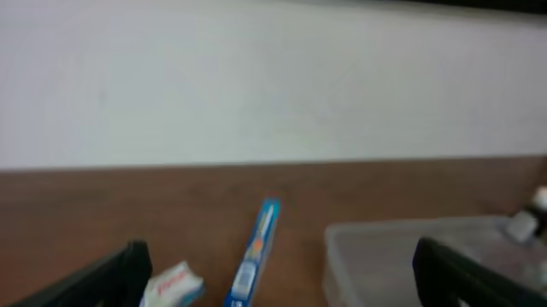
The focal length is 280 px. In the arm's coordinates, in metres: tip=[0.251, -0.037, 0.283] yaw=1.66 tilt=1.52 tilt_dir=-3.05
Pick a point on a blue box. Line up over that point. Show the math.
Blue box: at (255, 254)
Going straight down, the gripper lands: below the picture
Error right in the picture ~ -0.004 m
Error up in the picture ~ 0.162 m
Picture right, in the arm's axes = (cos(yaw), sin(yaw)) = (cos(1.66), sin(1.66)) = (-0.089, 0.996)
Picture up, in the arm's axes = (-sin(yaw), cos(yaw)) = (-0.996, -0.089)
Move = error right * picture right + error up * picture up = -0.004 * (-0.089, 0.996) + 0.162 * (-0.996, -0.089) = (-0.161, -0.018) m
Target = tip + move = (0.251, -0.037) + (-0.161, -0.018) = (0.090, -0.055) m
Length of the move = sqrt((-0.161)**2 + (-0.018)**2) = 0.162 m
Lined up before the move (within 0.02 m)? 0.162 >= 0.02, so no
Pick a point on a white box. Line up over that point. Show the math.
White box: at (173, 284)
Going straight down, the gripper lands: below the picture
Error right in the picture ~ -0.107 m
Error up in the picture ~ 0.167 m
Picture right, in the arm's axes = (cos(yaw), sin(yaw)) = (cos(1.66), sin(1.66)) = (-0.089, 0.996)
Picture up, in the arm's axes = (-sin(yaw), cos(yaw)) = (-0.996, -0.089)
Move = error right * picture right + error up * picture up = -0.107 * (-0.089, 0.996) + 0.167 * (-0.996, -0.089) = (-0.157, -0.121) m
Target = tip + move = (0.251, -0.037) + (-0.157, -0.121) = (0.094, -0.158) m
Length of the move = sqrt((-0.157)**2 + (-0.121)**2) = 0.198 m
Lined up before the move (within 0.02 m)? 0.198 >= 0.02, so no
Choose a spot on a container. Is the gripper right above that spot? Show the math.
Container: at (401, 255)
Going straight down, the gripper lands: below the picture
Error right in the picture ~ 0.235 m
Error up in the picture ~ 0.249 m
Picture right, in the arm's axes = (cos(yaw), sin(yaw)) = (cos(1.66), sin(1.66)) = (-0.089, 0.996)
Picture up, in the arm's axes = (-sin(yaw), cos(yaw)) = (-0.996, -0.089)
Move = error right * picture right + error up * picture up = 0.235 * (-0.089, 0.996) + 0.249 * (-0.996, -0.089) = (-0.269, 0.212) m
Target = tip + move = (0.251, -0.037) + (-0.269, 0.212) = (-0.018, 0.175) m
Length of the move = sqrt((-0.269)**2 + 0.212**2) = 0.342 m
Lined up (within 0.02 m)? 0.342 >= 0.02, so no
